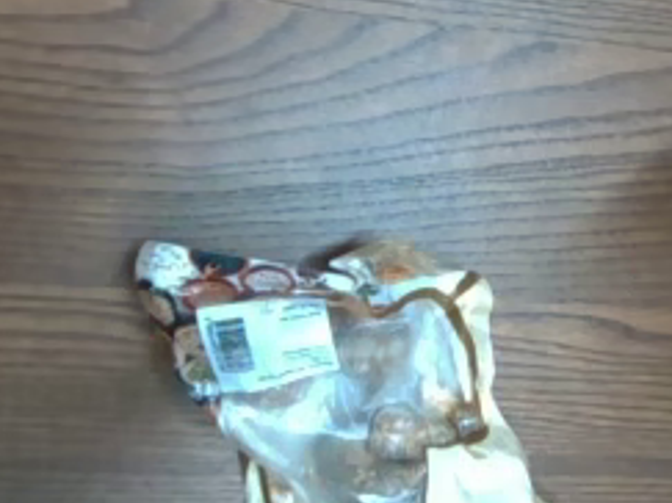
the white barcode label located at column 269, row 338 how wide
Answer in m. 0.048 m.
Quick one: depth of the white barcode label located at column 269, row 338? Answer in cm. 34.6 cm.
